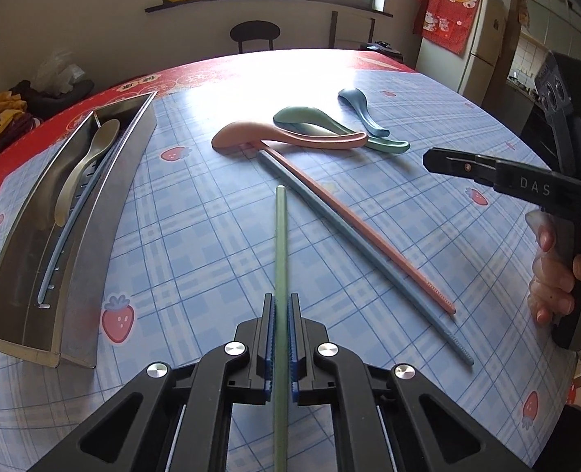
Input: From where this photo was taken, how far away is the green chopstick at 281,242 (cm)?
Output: 15.5cm
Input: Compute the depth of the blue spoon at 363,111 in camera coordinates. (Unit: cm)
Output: 27.3cm
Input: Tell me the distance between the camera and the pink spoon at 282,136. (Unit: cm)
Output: 21.5cm
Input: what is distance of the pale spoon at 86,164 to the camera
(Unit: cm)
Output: 17.5cm
